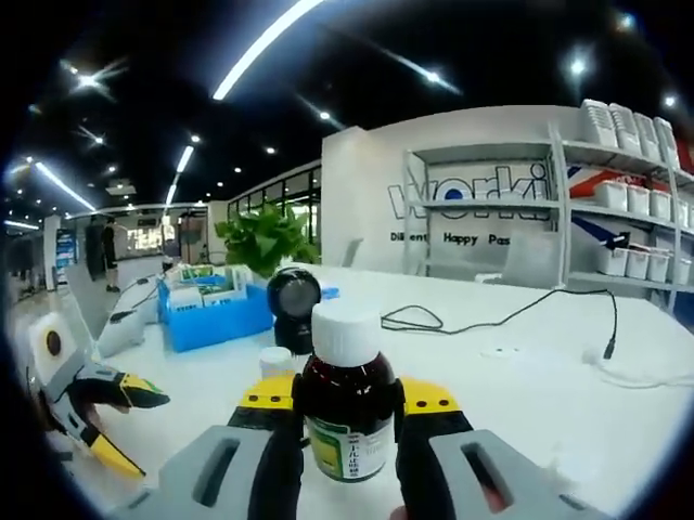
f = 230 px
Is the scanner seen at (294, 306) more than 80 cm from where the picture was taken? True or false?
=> False.
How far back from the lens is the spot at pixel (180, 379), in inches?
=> About 9 in.
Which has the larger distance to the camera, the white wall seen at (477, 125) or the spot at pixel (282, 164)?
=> The spot at pixel (282, 164).
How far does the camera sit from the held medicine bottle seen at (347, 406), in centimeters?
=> About 8 cm.
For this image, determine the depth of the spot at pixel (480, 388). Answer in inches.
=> About 9 in.
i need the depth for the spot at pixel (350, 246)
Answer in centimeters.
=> About 227 cm.
